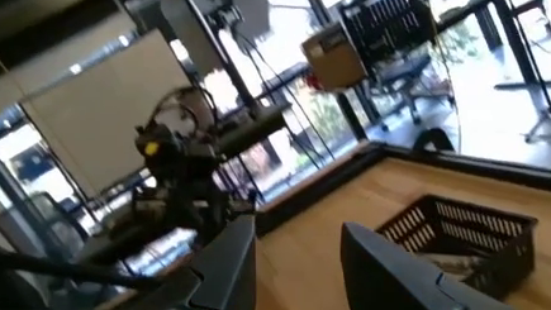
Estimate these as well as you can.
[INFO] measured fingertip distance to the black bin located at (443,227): 41.0 centimeters
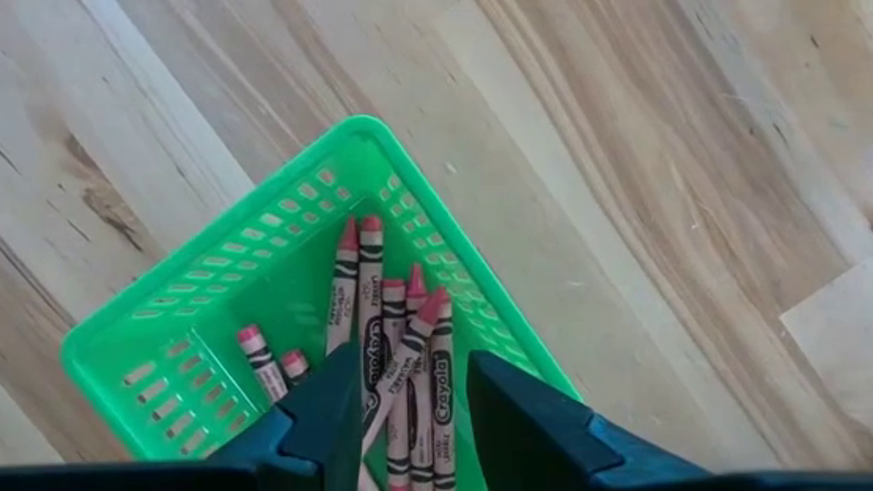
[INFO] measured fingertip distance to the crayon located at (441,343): 8.2 centimeters
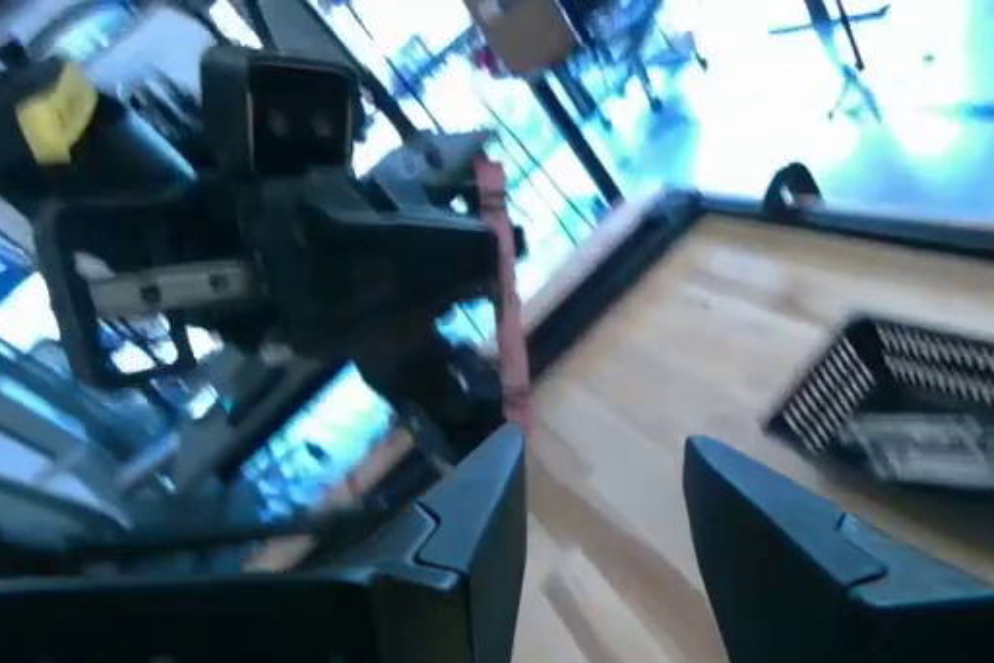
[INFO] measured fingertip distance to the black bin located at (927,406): 38.0 centimeters
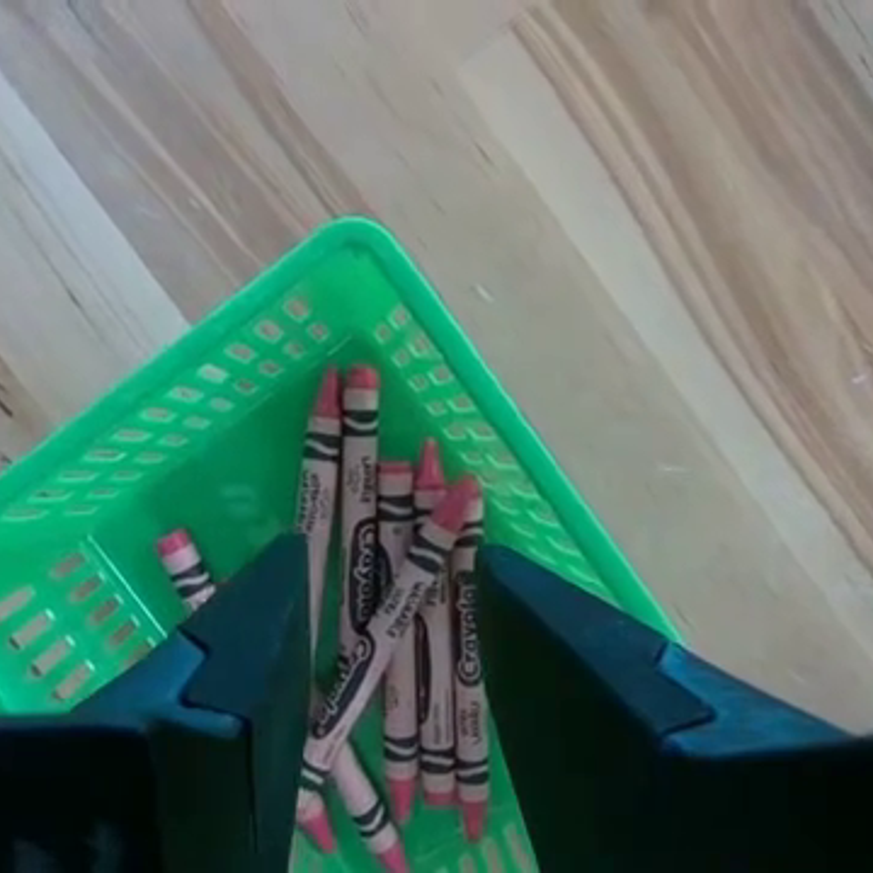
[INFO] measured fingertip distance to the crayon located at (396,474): 8.2 centimeters
